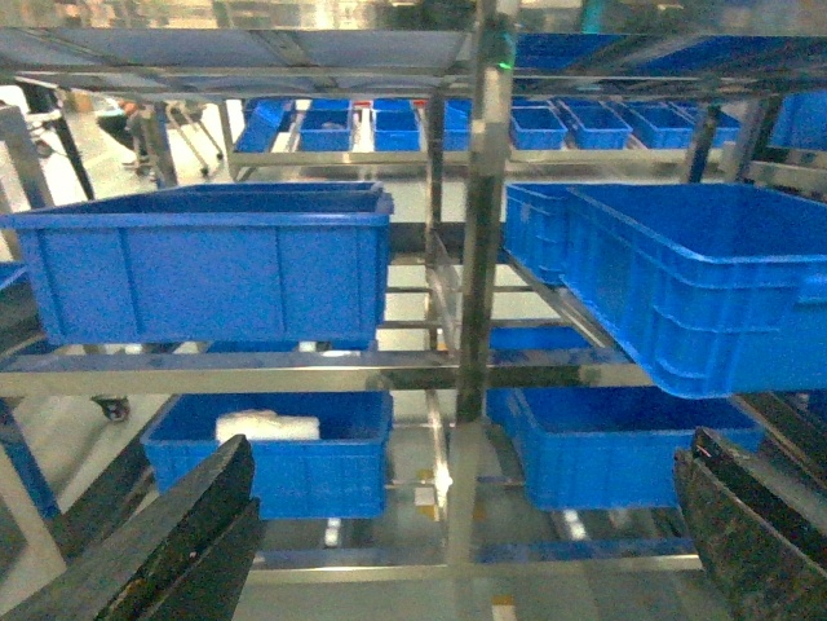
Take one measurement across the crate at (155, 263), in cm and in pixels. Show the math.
Real span ≈ 45.3 cm
Edge pixels: (29, 265), (388, 261)
Apparent span = sqrt((388 - 29)^2 + (265 - 261)^2) = 359 px
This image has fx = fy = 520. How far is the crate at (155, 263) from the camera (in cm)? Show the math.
Distance = focal length * real span / apparent span = 520 * 45.3 / 359 = 65.6 cm
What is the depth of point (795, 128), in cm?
122.6
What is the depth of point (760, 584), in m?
0.081
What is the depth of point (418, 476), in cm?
134.7
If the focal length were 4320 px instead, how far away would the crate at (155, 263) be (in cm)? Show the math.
Distance = focal length * real span / apparent span = 4320 * 45.3 / 359 = 545.1 cm
